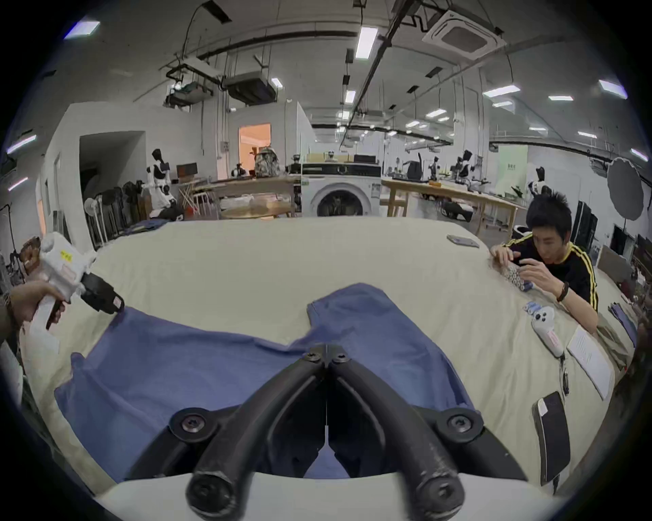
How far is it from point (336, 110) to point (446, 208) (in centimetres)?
642.4

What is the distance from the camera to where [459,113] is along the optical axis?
4.125 metres

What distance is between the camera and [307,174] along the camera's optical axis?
4.295 feet

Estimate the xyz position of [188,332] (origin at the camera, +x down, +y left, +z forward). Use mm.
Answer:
(131, 249, 276)

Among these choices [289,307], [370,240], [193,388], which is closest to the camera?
[193,388]

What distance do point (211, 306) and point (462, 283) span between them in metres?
0.598

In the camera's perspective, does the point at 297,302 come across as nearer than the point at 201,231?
Yes

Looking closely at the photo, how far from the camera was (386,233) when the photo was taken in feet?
2.403

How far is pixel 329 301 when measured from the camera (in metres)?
0.359

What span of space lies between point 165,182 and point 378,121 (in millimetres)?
8150

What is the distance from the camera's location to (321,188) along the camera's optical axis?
135.2 centimetres

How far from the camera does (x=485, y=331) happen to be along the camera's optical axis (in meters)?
0.274

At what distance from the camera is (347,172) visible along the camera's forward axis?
129.2 centimetres

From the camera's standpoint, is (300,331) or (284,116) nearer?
(300,331)

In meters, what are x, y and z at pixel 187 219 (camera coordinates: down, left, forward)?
(-0.848, 2.872, 3.307)

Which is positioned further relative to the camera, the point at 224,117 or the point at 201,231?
the point at 224,117

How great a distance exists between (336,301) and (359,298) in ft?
0.152

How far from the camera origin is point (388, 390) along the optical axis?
0.238 feet

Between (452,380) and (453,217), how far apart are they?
4.375 meters

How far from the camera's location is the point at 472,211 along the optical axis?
10.914ft

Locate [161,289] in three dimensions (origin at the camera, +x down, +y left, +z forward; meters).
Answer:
(0.075, 0.421, 0.372)

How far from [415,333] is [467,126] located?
731.8 centimetres

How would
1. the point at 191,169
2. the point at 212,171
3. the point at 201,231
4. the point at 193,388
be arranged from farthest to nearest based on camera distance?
the point at 212,171
the point at 191,169
the point at 201,231
the point at 193,388
